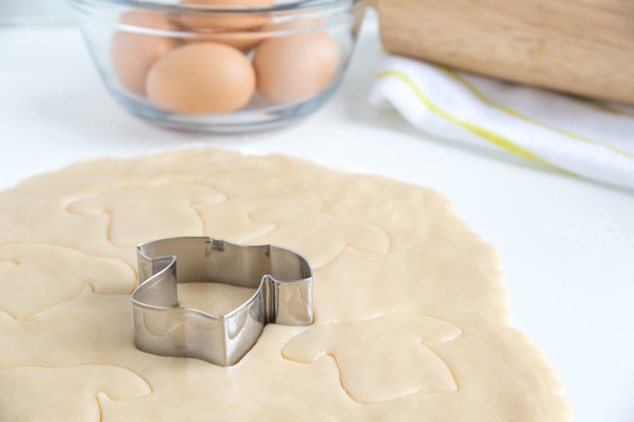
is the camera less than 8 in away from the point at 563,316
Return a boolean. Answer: false
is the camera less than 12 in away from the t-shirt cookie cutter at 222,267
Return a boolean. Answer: false
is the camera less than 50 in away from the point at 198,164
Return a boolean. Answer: true
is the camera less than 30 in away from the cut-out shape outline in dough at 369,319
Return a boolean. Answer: true
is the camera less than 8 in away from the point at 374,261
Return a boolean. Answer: false
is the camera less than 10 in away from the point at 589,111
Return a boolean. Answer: false
